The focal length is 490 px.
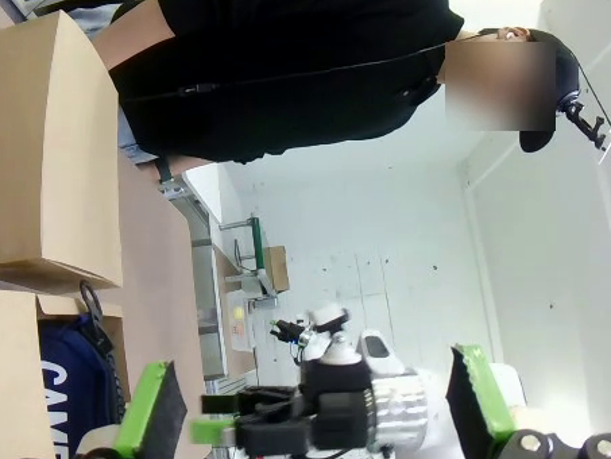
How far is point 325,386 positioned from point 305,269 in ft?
10.912

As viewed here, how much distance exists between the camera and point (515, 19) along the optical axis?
103.69 inches

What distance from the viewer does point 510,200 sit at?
3.249 meters

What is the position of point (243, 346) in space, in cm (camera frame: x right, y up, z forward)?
(-30.3, -56.8, 232.9)

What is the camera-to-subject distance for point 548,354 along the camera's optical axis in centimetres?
278.5

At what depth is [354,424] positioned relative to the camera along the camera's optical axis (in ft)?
1.384

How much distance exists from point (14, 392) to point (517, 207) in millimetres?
3329

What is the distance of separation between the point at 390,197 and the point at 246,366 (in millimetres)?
2017

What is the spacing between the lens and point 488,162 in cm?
352.6

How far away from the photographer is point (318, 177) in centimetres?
393.5

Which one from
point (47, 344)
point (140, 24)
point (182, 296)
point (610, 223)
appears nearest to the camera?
point (47, 344)

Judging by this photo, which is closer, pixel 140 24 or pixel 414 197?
pixel 140 24

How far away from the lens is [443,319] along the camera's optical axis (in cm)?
358.9

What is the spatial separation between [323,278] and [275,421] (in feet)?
10.925

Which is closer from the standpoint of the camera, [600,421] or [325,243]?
[600,421]

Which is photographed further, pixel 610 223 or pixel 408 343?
pixel 408 343

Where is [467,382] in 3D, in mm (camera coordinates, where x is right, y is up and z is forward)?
(41, -39, 116)

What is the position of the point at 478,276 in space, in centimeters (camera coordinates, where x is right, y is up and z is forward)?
(135.1, -36.4, 366.7)

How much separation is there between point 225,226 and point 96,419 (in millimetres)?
1809

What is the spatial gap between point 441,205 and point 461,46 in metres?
3.222

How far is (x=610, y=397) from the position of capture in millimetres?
2154

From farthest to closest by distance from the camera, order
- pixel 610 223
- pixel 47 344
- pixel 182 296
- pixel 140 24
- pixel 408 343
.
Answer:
pixel 408 343, pixel 610 223, pixel 182 296, pixel 140 24, pixel 47 344

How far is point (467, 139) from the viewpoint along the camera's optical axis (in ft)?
11.702
